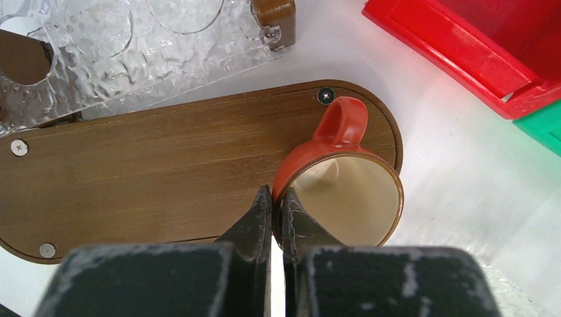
Estimate how far from the lens point 183,86 is. Use millimeters. Roughly is fine.
200 mm

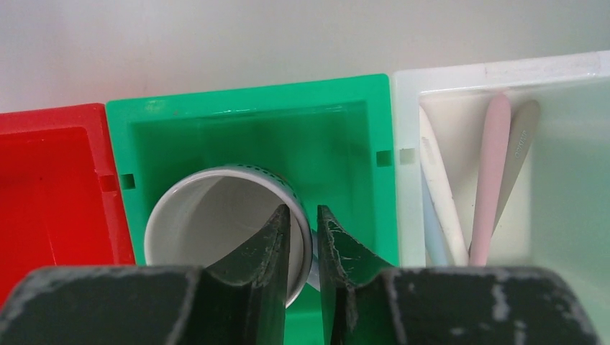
Estimate how far from the lens point 572,143 is. Use millimeters. Roughly is fine.
171 mm

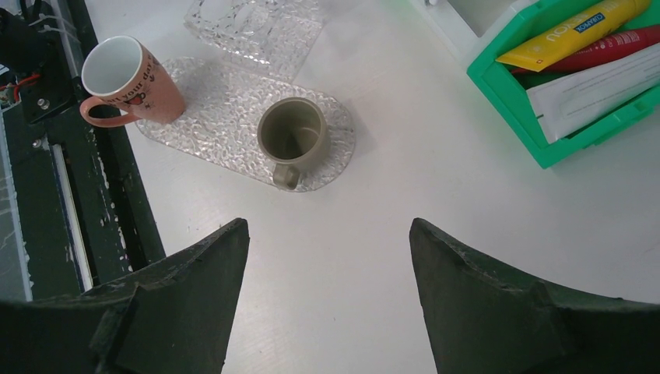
Estimate how far from the lens point 216,73 is. Use millimeters. Roughly is fine.
416 mm

